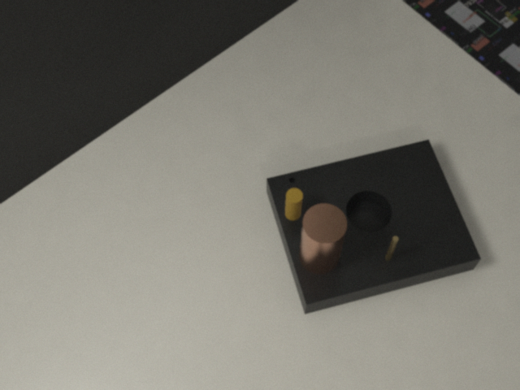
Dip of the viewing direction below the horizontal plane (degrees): 63
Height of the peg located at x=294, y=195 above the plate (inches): 1.5
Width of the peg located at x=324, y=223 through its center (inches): 1.4
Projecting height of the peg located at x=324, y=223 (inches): 2.7
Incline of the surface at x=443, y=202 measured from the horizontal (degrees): 0
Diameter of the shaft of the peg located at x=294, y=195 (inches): 0.6
